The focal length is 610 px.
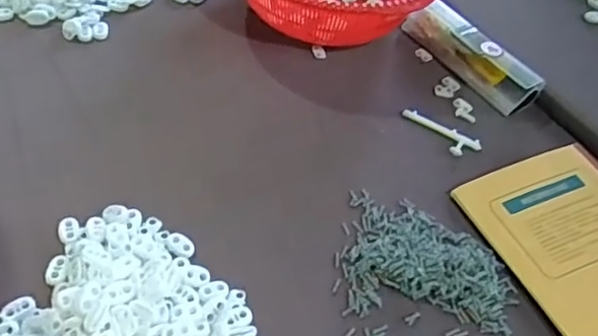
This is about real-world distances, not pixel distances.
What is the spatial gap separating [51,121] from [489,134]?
15.88 inches

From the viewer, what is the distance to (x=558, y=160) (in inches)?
21.84

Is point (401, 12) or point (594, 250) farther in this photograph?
point (401, 12)

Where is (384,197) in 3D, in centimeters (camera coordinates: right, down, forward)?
(7.2, 2.4, 52.5)

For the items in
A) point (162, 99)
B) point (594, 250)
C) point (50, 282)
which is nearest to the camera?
point (50, 282)

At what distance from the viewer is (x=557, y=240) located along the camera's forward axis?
0.502m

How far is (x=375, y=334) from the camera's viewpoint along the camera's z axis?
1.449 feet

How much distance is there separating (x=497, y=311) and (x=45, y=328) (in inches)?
12.56

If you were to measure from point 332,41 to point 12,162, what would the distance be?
32.8 centimetres

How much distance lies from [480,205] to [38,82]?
408 mm

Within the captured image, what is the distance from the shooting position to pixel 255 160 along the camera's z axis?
0.538 m

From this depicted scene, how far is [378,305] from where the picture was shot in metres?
0.455

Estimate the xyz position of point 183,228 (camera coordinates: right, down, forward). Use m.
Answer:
(-0.090, 0.047, 0.475)

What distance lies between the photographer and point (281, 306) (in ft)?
1.457

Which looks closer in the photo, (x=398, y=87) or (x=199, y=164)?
(x=199, y=164)

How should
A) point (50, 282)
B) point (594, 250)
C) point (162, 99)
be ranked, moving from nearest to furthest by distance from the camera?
point (50, 282) → point (594, 250) → point (162, 99)

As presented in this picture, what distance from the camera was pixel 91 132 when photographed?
52.2 cm

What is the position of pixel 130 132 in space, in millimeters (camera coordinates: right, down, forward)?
(-150, -32, 532)

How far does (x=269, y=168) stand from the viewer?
1.744 ft

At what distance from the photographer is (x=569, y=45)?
28.44 inches

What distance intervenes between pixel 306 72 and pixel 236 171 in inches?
5.79

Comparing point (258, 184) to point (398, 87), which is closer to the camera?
point (258, 184)

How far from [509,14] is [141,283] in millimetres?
566
